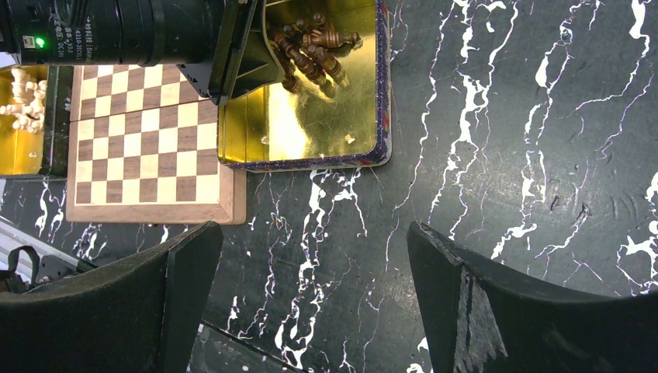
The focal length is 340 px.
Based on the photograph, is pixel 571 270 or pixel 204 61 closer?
pixel 204 61

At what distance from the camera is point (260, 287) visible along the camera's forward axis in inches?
14.91

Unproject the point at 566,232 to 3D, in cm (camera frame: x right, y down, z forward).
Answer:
(19.7, 3.5, 27.7)

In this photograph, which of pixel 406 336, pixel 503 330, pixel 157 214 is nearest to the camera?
pixel 503 330

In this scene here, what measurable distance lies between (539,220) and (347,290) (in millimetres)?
187

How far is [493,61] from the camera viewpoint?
30.7 cm

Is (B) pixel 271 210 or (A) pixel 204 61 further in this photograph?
(B) pixel 271 210

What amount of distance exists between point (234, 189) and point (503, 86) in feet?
0.946

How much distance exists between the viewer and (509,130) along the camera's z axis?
0.298 metres

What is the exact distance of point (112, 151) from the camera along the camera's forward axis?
1.460 feet

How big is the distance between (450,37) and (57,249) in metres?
0.619

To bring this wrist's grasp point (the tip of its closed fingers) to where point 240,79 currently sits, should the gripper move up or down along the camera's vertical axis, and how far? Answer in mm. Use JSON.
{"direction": "up", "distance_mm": 115}

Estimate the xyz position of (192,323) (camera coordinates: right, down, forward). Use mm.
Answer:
(-49, 48, 120)

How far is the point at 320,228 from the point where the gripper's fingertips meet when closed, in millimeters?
209

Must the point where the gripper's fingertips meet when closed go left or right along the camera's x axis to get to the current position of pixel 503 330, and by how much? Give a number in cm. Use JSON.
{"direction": "right", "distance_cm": 4.5}

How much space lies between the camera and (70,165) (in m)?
0.475

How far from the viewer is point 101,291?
0.075 meters

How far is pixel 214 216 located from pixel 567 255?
1.124ft

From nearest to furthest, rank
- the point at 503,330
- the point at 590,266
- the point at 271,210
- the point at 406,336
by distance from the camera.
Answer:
the point at 503,330 < the point at 590,266 < the point at 406,336 < the point at 271,210

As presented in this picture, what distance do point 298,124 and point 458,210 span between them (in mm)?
188

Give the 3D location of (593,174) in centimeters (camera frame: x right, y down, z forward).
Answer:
(21.7, -1.3, 27.3)

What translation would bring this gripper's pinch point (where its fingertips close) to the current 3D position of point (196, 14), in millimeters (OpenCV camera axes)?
(-80, -134, 72)

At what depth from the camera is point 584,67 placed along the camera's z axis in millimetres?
280

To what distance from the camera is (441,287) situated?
0.107 meters

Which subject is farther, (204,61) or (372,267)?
(372,267)

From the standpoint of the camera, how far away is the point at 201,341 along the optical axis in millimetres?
405

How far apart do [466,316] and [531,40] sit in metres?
0.303
